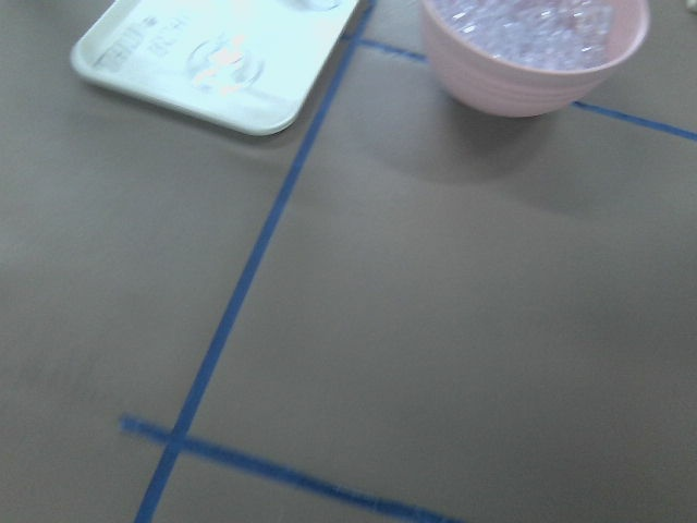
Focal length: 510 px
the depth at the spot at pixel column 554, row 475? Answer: About 34.4 cm.
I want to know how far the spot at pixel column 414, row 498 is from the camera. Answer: About 33.0 cm.
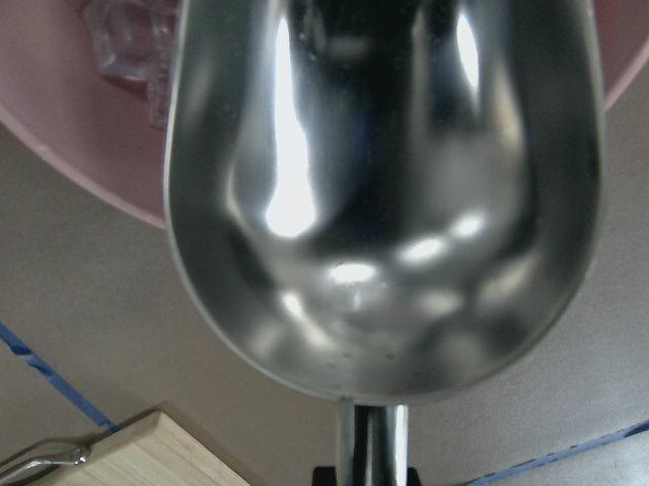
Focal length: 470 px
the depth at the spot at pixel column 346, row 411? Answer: About 10.7 cm.
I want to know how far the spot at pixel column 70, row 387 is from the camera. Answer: About 30.4 cm.
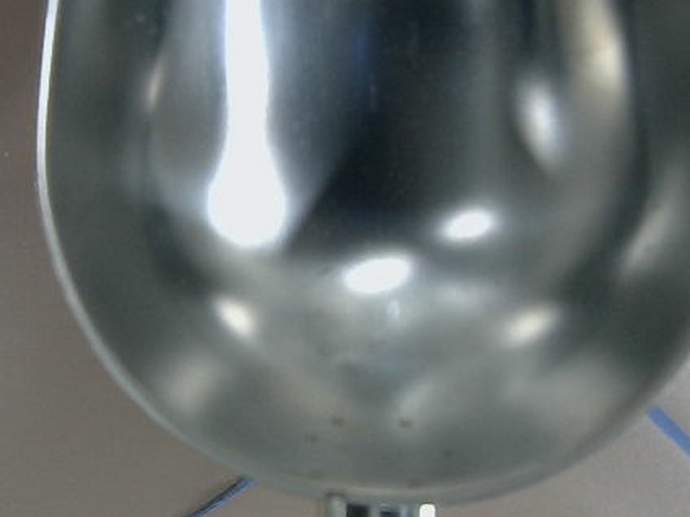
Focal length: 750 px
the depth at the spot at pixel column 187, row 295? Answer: About 11.6 cm.
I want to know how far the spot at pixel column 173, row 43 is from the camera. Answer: About 12.0 cm.
